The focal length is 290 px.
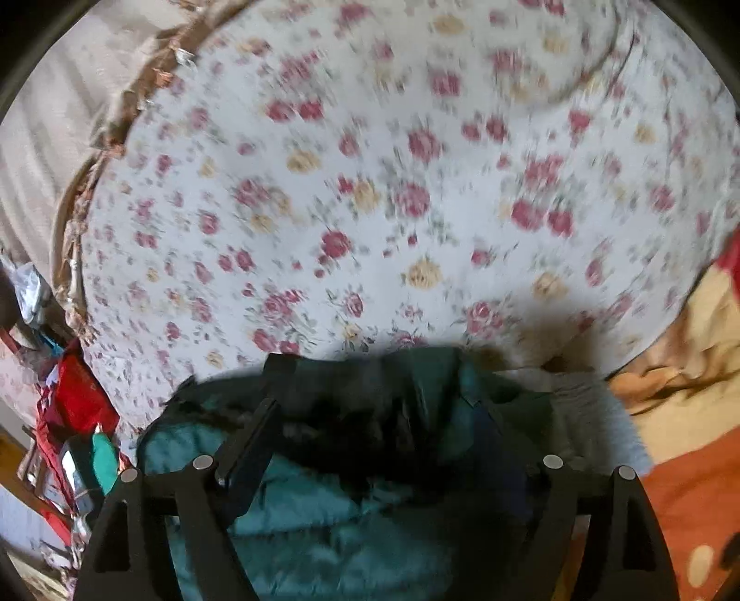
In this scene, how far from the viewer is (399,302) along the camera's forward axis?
226mm

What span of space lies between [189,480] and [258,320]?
22.3cm

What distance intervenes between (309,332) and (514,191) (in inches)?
8.42

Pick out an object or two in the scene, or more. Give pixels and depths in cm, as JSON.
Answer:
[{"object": "floral sheet", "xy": [370, 208], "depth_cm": 22.2}]

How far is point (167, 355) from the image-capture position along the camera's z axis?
1.120ft

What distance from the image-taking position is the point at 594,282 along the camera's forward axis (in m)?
0.167

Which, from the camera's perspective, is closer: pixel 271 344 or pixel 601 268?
pixel 601 268

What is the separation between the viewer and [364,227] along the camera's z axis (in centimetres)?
22.7

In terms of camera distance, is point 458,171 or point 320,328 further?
point 320,328

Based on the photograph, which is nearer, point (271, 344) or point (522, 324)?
point (522, 324)

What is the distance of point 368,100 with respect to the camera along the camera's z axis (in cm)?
17.8

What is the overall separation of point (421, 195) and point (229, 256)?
0.192m

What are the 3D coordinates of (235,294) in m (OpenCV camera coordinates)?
(-0.140, -0.034, 0.268)

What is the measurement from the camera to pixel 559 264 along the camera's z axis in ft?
0.580

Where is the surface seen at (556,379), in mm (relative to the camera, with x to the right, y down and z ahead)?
(132, 37, 172)

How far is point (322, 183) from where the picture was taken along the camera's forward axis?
0.720 ft

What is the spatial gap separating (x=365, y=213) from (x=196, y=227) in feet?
0.611

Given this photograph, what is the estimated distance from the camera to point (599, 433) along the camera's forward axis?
0.135 m
